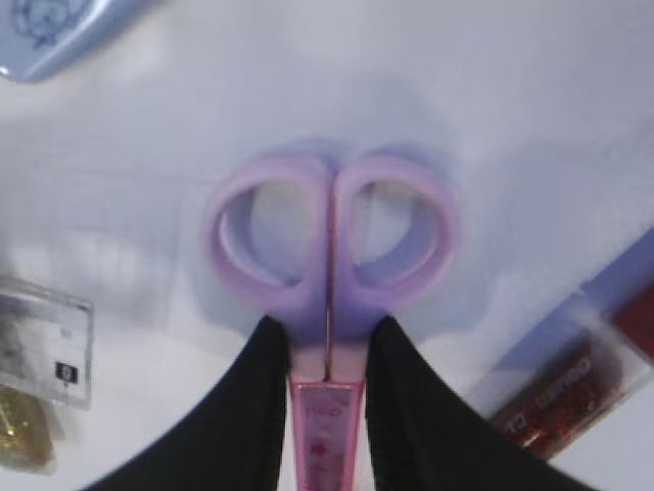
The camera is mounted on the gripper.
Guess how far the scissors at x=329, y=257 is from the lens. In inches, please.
4.2

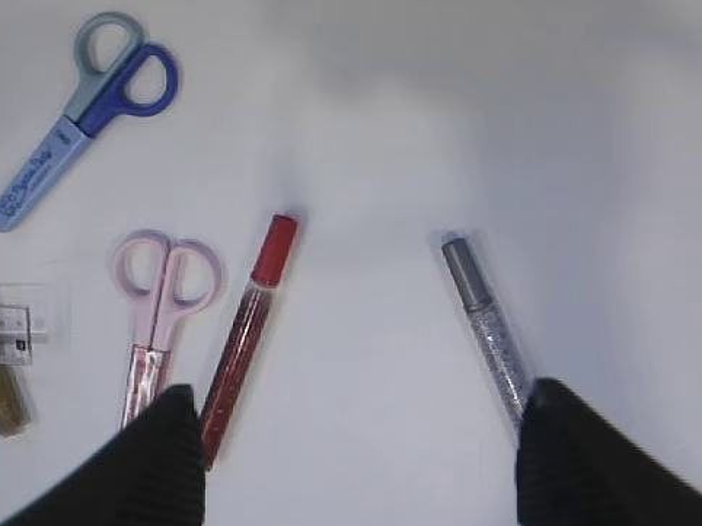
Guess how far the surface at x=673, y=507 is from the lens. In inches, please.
3.2

